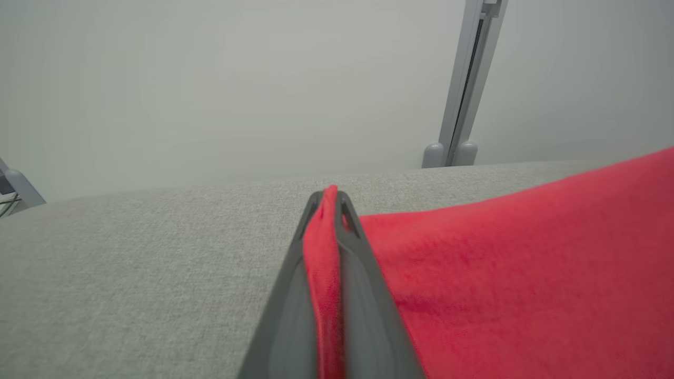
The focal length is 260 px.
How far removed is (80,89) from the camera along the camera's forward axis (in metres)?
0.466

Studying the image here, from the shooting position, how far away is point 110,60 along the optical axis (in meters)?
0.435

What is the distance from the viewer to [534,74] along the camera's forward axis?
1.484 feet

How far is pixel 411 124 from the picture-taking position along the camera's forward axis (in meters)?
0.508

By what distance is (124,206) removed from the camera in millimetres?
236

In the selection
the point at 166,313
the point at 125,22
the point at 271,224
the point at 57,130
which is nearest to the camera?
the point at 166,313

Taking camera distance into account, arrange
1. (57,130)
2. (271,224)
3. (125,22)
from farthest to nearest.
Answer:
(57,130)
(125,22)
(271,224)

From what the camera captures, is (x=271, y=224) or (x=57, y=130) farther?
(x=57, y=130)

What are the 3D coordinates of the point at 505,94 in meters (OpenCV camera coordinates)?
(0.321, -0.164, 0.477)

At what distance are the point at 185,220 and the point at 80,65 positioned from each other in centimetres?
47.5

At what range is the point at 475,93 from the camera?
1.569 feet

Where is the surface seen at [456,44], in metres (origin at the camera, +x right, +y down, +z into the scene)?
(0.202, -0.230, 0.424)

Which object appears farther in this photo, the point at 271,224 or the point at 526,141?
the point at 526,141

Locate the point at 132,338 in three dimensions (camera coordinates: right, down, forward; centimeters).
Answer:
(-10.8, 8.3, 13.0)

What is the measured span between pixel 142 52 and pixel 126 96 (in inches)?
4.01

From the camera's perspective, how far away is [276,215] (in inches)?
8.26

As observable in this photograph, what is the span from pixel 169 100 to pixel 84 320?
17.59 inches

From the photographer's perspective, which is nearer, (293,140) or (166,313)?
(166,313)

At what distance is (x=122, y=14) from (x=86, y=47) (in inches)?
3.97

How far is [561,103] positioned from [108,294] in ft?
2.307

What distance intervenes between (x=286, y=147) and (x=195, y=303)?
1.366ft

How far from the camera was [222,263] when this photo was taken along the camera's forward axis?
0.170 m

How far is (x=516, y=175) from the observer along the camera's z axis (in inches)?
9.81
